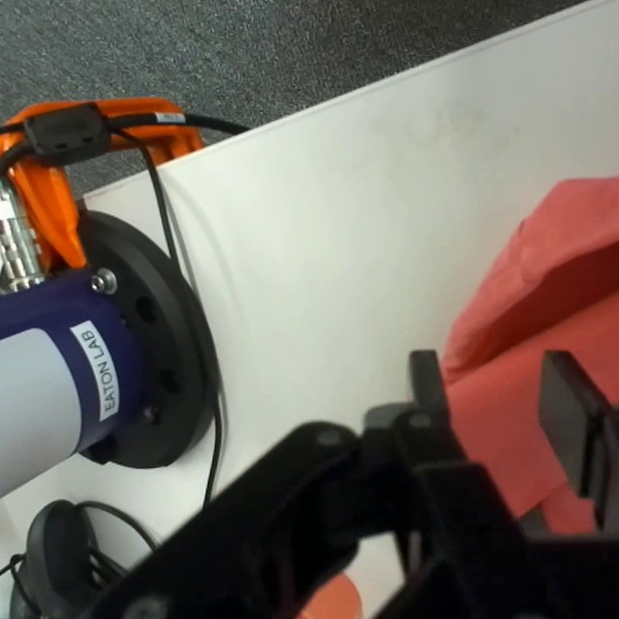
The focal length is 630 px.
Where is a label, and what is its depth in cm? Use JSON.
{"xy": [98, 369], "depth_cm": 33.1}
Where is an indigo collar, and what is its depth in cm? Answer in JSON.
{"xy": [75, 302], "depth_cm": 33.5}
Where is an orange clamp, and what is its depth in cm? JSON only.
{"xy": [47, 203], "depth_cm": 33.9}
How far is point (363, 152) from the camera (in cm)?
27.3
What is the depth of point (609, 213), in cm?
19.7
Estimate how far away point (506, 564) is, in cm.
8.0
